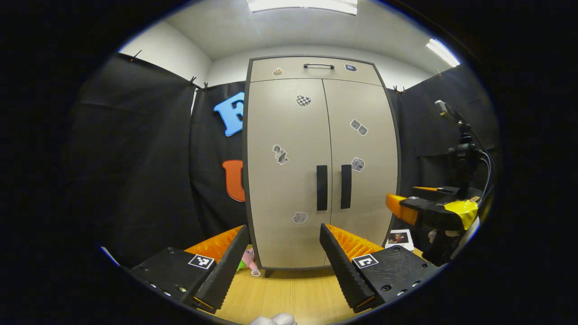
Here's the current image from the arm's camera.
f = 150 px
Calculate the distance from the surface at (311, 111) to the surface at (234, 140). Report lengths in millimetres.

around 630mm

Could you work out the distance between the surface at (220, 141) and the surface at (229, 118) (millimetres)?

around 189mm

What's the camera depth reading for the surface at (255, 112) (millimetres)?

around 458mm

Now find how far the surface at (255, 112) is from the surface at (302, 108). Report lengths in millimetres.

around 160mm

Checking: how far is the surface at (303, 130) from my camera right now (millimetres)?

around 452mm

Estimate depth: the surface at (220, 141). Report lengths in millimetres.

around 906mm

